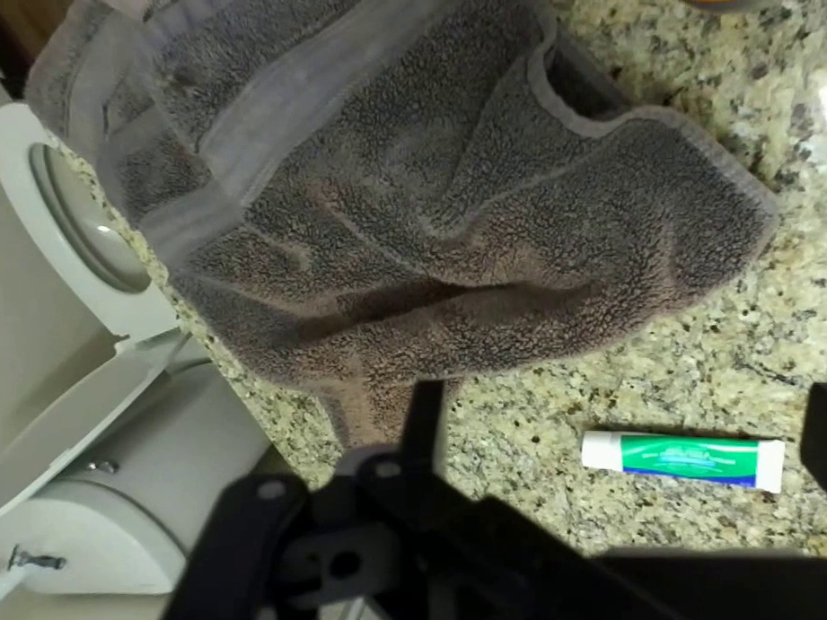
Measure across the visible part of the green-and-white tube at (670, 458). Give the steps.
Real span: about 11.9 cm
Edges: (581, 451), (783, 467)
Span in pixels = sqrt((783 - 581)^2 + (467 - 451)^2) = 203 px
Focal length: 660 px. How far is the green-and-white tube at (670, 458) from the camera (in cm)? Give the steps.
Distance = focal length * real span / span in pixels = 660 * 11.9 / 203 = 38.7 cm
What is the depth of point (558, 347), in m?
0.332
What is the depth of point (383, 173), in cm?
35.4
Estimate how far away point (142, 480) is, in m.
0.987
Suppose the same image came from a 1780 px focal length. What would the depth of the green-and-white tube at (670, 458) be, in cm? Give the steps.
Distance = focal length * real span / span in pixels = 1780 * 11.9 / 203 = 104.3 cm
